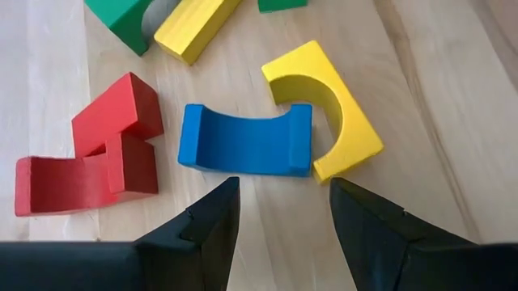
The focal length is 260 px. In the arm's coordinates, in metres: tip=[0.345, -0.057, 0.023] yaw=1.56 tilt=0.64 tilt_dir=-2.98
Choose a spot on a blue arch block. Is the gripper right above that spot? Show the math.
Blue arch block: at (229, 144)
Going straight down, the gripper lands at: (288, 199)
Error right in the image: about -0.028 m
Error up in the image: about 0.027 m
Image right, in the arm's axes = (cos(yaw), sin(yaw)) = (cos(1.56), sin(1.56)) = (0.011, 1.000)
Image up, in the arm's axes = (-sin(yaw), cos(yaw)) = (-1.000, 0.011)
Move = error right * image right + error up * image up = -0.028 * (0.011, 1.000) + 0.027 * (-1.000, 0.011) = (-0.027, -0.028) m
Goal = tip + move = (0.345, -0.057) + (-0.027, -0.028) = (0.318, -0.085) m
Distance to move = sqrt((-0.027)^2 + (-0.028)^2) = 0.039 m
Lined up (within 0.02 m)? 0.039 >= 0.02, so no
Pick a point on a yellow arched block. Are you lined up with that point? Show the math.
Yellow arched block: at (303, 78)
Going straight down, the gripper lands at: (288, 199)
Error right in the image: about 0.010 m
Error up in the image: about 0.053 m
Image right, in the arm's axes = (cos(yaw), sin(yaw)) = (cos(1.56), sin(1.56)) = (0.011, 1.000)
Image up, in the arm's axes = (-sin(yaw), cos(yaw)) = (-1.000, 0.011)
Move = error right * image right + error up * image up = 0.010 * (0.011, 1.000) + 0.053 * (-1.000, 0.011) = (-0.053, 0.011) m
Goal = tip + move = (0.345, -0.057) + (-0.053, 0.011) = (0.292, -0.046) m
Distance to move = sqrt((-0.053)^2 + 0.011^2) = 0.054 m
Lined up (within 0.02 m)? 0.054 >= 0.02, so no
